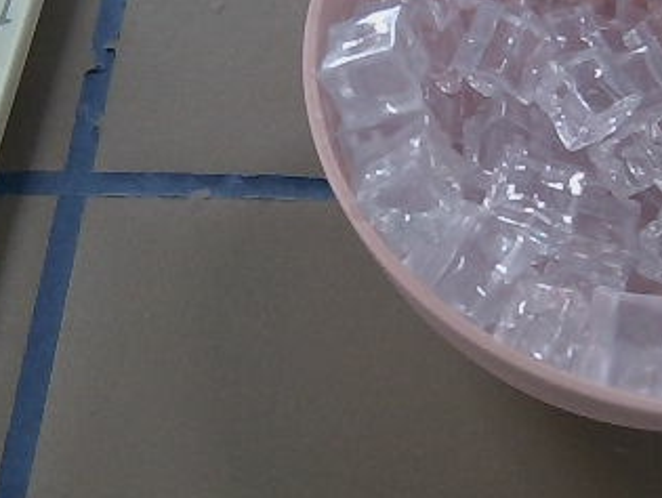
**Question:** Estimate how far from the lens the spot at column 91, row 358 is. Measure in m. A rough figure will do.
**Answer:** 0.33

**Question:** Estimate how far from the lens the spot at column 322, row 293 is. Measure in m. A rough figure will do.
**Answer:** 0.33

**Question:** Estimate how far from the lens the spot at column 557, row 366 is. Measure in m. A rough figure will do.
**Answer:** 0.23

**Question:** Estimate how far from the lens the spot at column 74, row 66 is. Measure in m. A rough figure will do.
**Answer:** 0.38

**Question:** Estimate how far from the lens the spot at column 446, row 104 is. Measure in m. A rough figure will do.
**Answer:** 0.29

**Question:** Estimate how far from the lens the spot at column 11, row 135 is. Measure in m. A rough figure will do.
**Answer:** 0.37

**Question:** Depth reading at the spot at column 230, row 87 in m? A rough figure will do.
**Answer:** 0.37

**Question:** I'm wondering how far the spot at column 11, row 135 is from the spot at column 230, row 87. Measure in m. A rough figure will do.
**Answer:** 0.08

